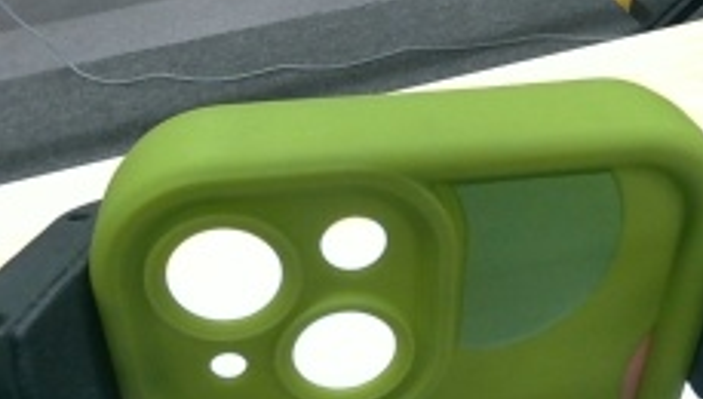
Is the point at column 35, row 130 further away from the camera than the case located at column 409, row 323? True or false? True.
